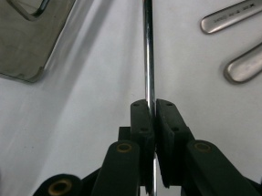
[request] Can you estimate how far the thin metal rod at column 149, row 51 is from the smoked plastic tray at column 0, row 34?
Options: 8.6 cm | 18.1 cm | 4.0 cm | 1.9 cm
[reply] 8.6 cm
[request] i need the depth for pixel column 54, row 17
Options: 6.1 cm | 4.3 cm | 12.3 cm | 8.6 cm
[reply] 12.3 cm
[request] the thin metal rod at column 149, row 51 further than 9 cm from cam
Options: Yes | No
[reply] Yes
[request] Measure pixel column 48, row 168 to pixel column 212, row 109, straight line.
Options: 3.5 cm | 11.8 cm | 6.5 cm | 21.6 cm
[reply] 11.8 cm
